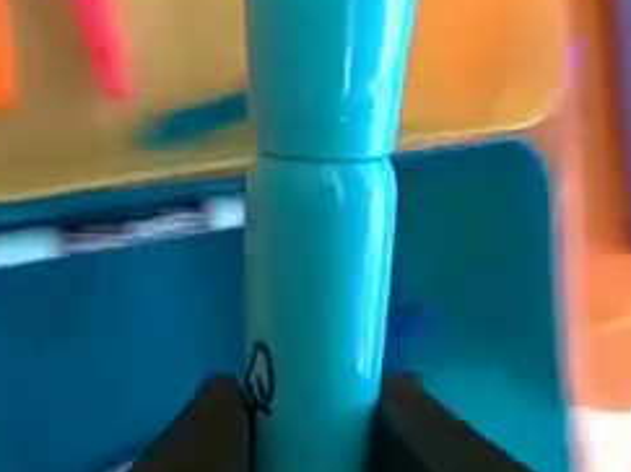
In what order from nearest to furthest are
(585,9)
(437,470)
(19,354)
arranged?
(437,470) → (19,354) → (585,9)

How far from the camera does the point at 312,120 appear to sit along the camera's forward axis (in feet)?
0.276

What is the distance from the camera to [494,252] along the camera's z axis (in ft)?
0.920

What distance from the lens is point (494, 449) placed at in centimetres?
8.4

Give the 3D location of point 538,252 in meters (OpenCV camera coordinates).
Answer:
(0.067, 0.005, 0.269)

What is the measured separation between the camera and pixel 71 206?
241 mm

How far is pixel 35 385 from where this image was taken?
0.792 ft

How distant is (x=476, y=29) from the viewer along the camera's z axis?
28.1 centimetres

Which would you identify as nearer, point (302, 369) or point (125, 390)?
point (302, 369)

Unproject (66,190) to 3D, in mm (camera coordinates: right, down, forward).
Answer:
(-74, -13, 242)

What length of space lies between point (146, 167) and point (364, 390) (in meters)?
0.180

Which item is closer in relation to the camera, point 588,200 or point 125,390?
point 125,390

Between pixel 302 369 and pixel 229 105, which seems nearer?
pixel 302 369

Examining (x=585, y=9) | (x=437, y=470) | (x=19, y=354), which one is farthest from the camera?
(x=585, y=9)

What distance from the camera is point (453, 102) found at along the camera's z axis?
28.4 centimetres

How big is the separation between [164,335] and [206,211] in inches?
1.63

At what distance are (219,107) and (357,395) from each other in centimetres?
19.1

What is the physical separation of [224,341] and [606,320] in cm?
18.2

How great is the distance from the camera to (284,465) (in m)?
0.090

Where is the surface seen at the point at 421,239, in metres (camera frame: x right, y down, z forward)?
(0.036, 0.002, 0.302)

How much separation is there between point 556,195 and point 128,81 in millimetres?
133

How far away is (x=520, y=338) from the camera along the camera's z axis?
11.05 inches

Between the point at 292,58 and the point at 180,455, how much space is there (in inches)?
1.57
